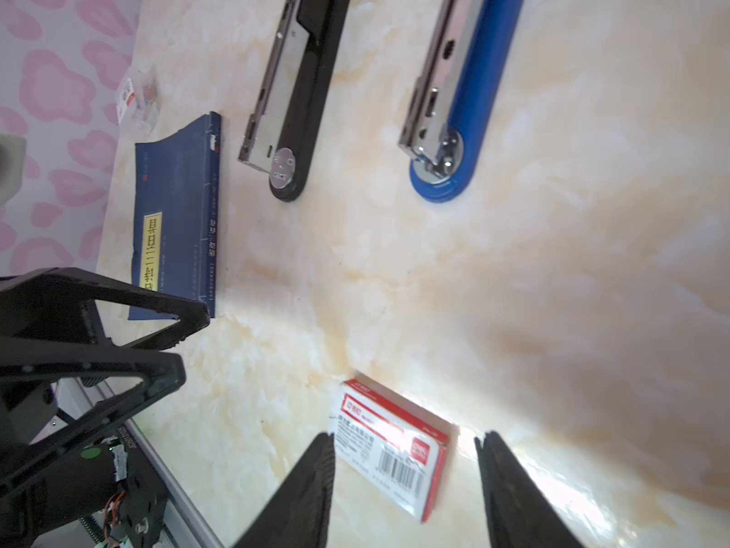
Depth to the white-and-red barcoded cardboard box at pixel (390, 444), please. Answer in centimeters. 16.2 cm
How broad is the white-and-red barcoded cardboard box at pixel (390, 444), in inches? 1.8 in
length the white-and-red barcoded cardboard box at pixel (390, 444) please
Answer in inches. 2.7 in
